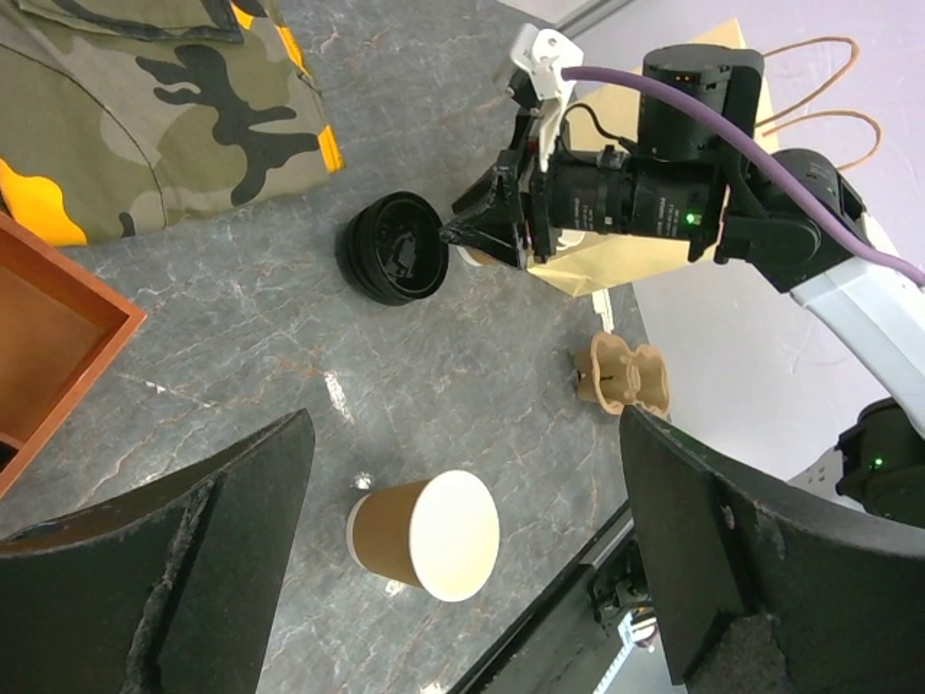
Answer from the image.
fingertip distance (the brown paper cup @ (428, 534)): 10.0 in
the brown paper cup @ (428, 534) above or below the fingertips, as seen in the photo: below
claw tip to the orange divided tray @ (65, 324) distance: 11.5 in
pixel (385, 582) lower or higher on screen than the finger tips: lower
